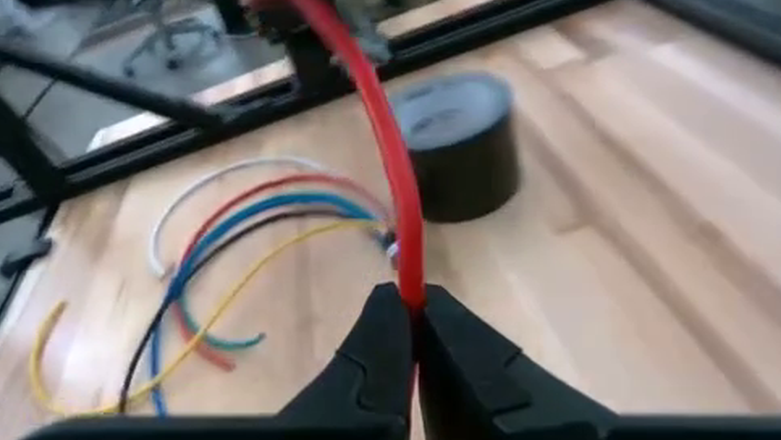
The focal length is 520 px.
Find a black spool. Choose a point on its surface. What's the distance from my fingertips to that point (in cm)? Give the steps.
Where the fingertips would meet: at (411, 309), depth ≈ 10.9 cm
Black spool: at (450, 109), depth ≈ 40.2 cm
Ahead = object depth − fingertip depth = 40.2 − 10.9 = 29.3 cm
Right of the fingertips ≈ 5.9 cm
Down from the fingertips ≈ -10.4 cm
Total distance = √(ahead² + right² + down²) = √(29.3² + 5.9² + (-10.4)²) = 31.6 cm
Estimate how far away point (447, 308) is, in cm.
9.1
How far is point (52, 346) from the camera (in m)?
0.447
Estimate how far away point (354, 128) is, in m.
0.563
